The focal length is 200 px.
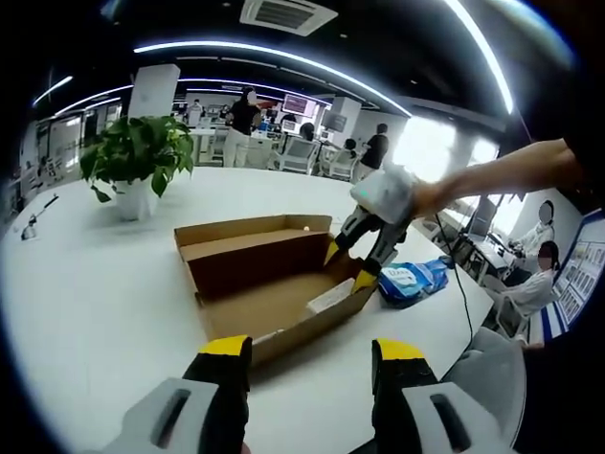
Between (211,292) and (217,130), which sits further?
(217,130)

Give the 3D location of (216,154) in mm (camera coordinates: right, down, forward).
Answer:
(-1303, -1119, 2739)

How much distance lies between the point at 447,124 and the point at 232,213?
5318 mm

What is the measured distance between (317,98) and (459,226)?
5.721 metres

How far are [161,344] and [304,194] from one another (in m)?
0.786

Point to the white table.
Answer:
(83,304)

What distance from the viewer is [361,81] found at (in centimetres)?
356.3

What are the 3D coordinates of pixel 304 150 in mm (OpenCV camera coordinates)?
(26, -1093, 2748)

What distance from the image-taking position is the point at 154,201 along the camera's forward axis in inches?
19.45

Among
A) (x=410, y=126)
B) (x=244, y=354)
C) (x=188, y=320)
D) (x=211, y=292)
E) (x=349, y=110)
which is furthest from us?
(x=349, y=110)

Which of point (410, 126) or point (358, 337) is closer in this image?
point (358, 337)

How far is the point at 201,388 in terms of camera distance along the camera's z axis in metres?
0.049

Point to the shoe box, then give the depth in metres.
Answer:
(270, 275), 0.378 metres

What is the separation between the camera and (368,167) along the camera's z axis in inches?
130.15

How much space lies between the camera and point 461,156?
3.312 meters

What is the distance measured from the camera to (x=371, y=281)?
290 millimetres

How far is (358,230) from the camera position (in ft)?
1.045

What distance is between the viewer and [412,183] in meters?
0.230

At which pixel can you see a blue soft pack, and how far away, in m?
[412, 281], 0.433 m

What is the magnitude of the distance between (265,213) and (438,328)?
0.597 metres
